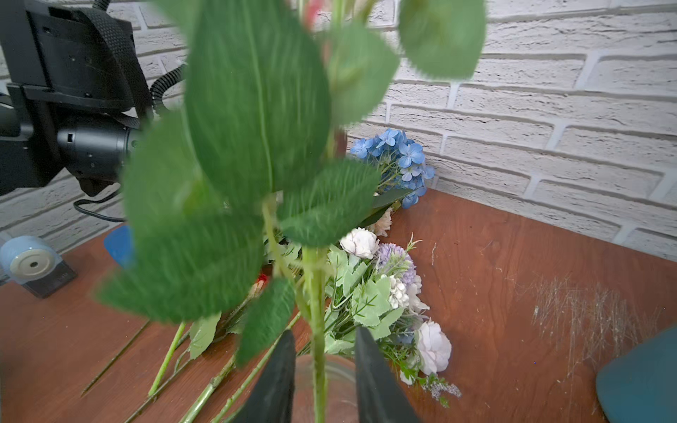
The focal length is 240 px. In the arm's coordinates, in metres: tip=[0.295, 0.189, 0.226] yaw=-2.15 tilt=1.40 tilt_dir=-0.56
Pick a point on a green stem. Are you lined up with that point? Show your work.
Green stem: at (172, 345)
Going straight down, the gripper lands at: (321, 342)
Offset right in the image ≈ -0.213 m
Offset up in the image ≈ 0.099 m
Image right, in the arm's axes = (cos(yaw), sin(yaw)) = (cos(-2.15), sin(-2.15)) = (-0.547, -0.837)
Image up, in the arm's axes = (-sin(yaw), cos(yaw)) = (0.837, -0.547)
Move = offset right × image right + offset up × image up = -0.213 × (-0.547, -0.837) + 0.099 × (0.837, -0.547) = (0.199, 0.124) m
New position = tip + move = (0.295, 0.189) + (0.199, 0.124) = (0.494, 0.313) m
Distance to move = √(0.199² + 0.124²) = 0.234 m
Lined up (within 0.02 m)? 0.234 ≥ 0.02, so no
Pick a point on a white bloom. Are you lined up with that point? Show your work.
White bloom: at (358, 243)
Going straight down, the gripper lands at: (321, 342)
Offset right in the image ≈ 0.033 m
Offset up in the image ≈ 0.171 m
Image right, in the arm's axes = (cos(yaw), sin(yaw)) = (cos(-2.15), sin(-2.15)) = (-0.547, -0.837)
Image up, in the arm's axes = (-sin(yaw), cos(yaw)) = (0.837, -0.547)
Move = offset right × image right + offset up × image up = 0.033 × (-0.547, -0.837) + 0.171 × (0.837, -0.547) = (0.125, -0.121) m
New position = tip + move = (0.295, 0.189) + (0.125, -0.121) = (0.420, 0.068) m
Distance to move = √(0.125² + (-0.121)²) = 0.174 m
Lined up (within 0.02 m)? 0.174 ≥ 0.02, so no
